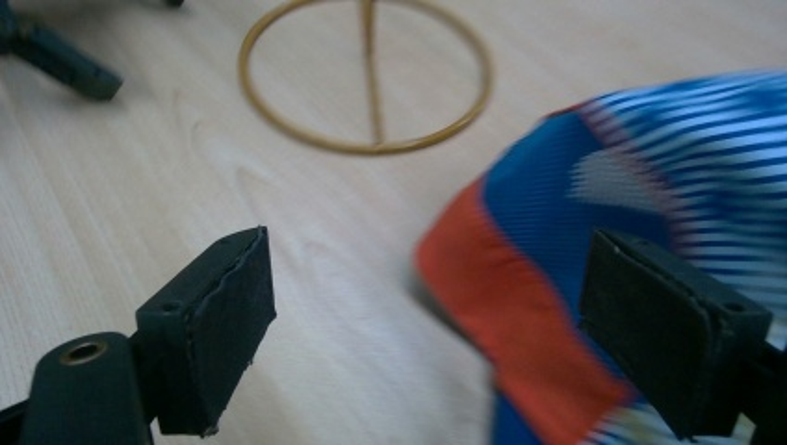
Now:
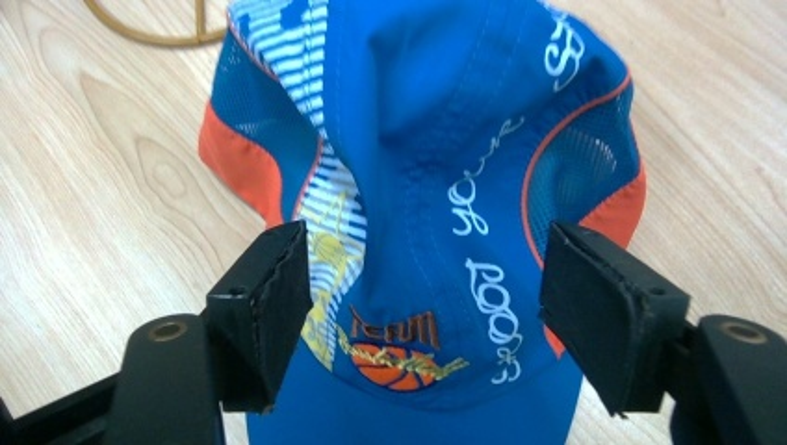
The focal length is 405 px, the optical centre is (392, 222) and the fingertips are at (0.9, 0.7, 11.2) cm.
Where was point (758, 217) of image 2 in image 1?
out of view
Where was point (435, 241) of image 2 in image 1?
out of view
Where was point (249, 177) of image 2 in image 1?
[487, 298]
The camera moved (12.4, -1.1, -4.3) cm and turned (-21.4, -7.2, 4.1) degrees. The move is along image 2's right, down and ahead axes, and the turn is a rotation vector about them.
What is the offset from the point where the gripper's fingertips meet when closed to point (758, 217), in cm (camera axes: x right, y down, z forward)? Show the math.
Same point in image 1: out of view, so can't triangulate
Estimated depth ≈ 19.6 cm
Right of the camera ≈ 17.9 cm
Down from the camera ≈ -0.2 cm
From the fingertips = (right, down, depth) − fingertips = (17.9, -0.2, 19.6) − (0.9, 0.7, 11.2) = (17.0, -0.9, 8.4) cm
Between the fingers? no
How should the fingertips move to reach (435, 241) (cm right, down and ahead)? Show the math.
Same point in image 1: out of view, so can't triangulate
Estimated depth ≈ 13.4 cm
Right of the camera = (x − centre x) × depth ÷ focal length = (435 − 392) × 13.4 ÷ 405 = 1.4 cm
Down from the camera = (y − centre y) × depth ÷ focal length = (241 − 222) × 13.4 ÷ 405 = 0.6 cm
From the fingertips = (right, down, depth) − fingertips = (1.4, 0.6, 13.4) − (0.9, 0.7, 11.2) = (0.5, -0.1, 2.2) cm
Between the fingers? no
